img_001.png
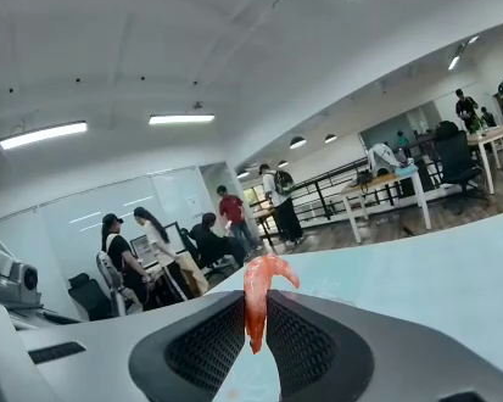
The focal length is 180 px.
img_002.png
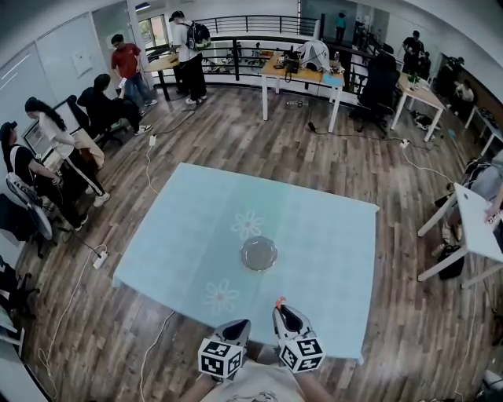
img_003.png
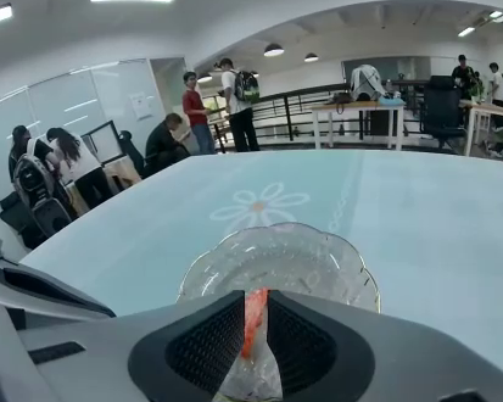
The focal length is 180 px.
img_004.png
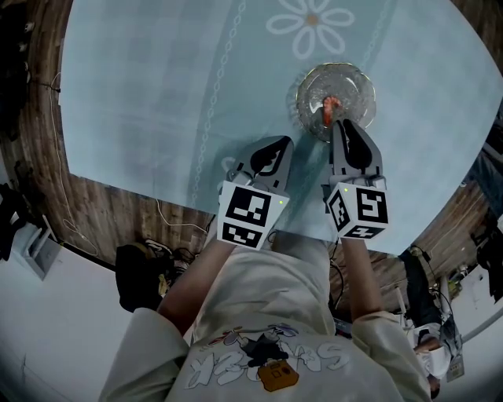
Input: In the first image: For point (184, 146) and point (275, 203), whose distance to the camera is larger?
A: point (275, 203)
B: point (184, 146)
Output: B: point (184, 146)
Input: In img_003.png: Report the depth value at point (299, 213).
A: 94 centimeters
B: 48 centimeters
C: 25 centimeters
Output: C: 25 centimeters
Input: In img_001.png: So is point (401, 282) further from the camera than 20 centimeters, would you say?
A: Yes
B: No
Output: A: Yes
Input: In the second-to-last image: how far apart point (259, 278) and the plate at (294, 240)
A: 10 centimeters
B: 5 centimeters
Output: B: 5 centimeters
